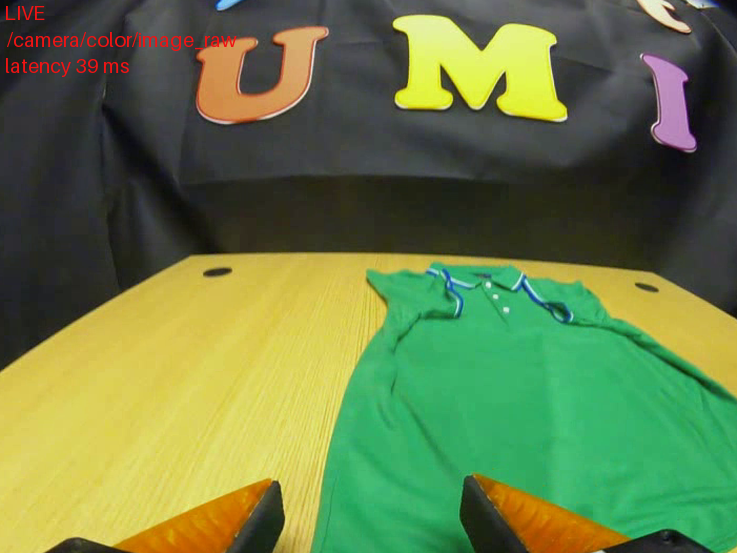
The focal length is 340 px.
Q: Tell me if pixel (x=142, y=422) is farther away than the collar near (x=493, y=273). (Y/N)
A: N
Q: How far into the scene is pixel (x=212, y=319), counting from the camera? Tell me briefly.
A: 369 mm or so.
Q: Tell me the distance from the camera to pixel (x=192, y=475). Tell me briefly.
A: Estimated at 146 mm.
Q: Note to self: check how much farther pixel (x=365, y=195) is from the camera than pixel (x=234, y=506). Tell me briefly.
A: Pixel (x=365, y=195) sits 546 mm further back.
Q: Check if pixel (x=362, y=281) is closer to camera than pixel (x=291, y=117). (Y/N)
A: Y
